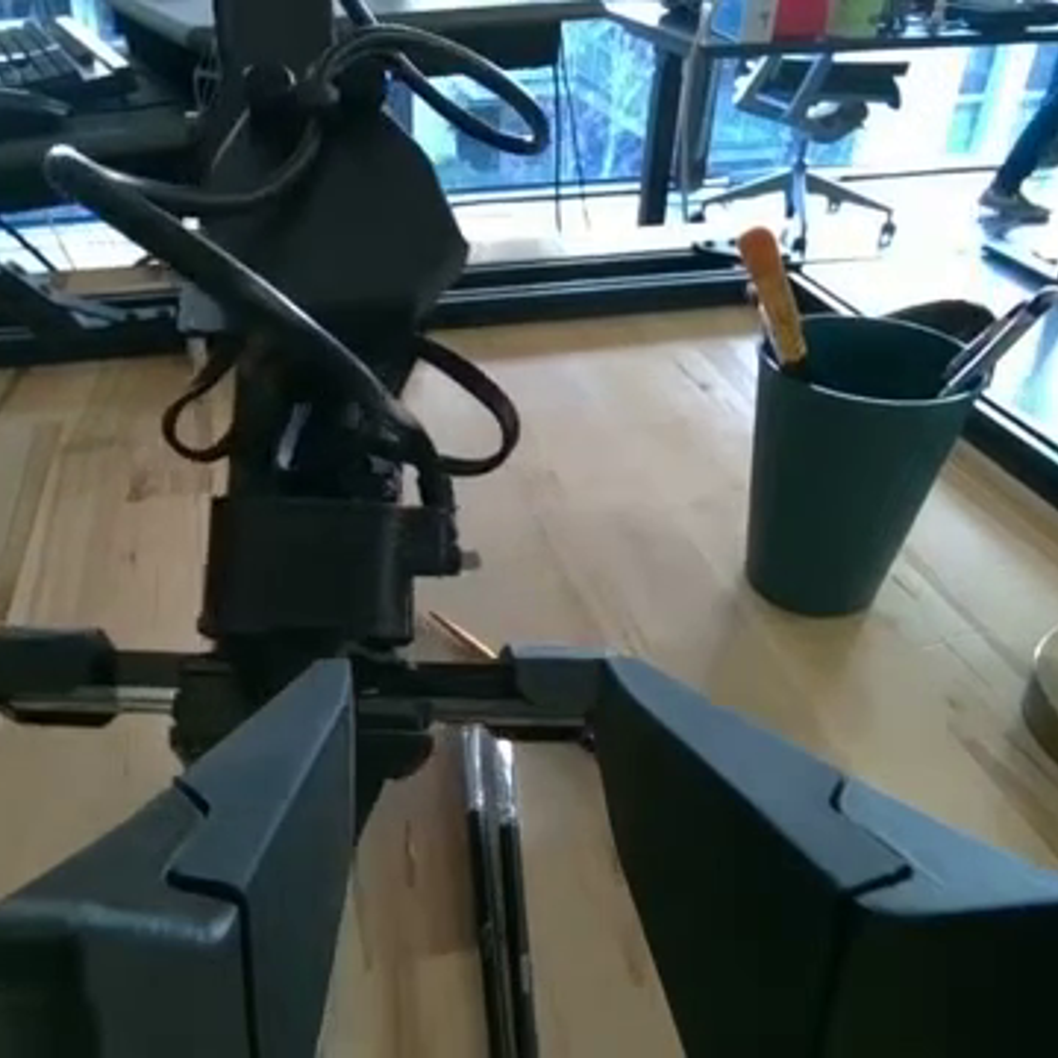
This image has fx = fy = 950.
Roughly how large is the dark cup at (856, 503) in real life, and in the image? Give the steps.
Actual size: about 12.0 cm
Endpoints: (846, 612), (875, 320)
Apparent size = sqrt((875 - 846)^2 + (612 - 320)^2) = 293 px
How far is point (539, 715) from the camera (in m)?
0.273
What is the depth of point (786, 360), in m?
0.358
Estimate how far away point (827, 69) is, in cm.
310.4
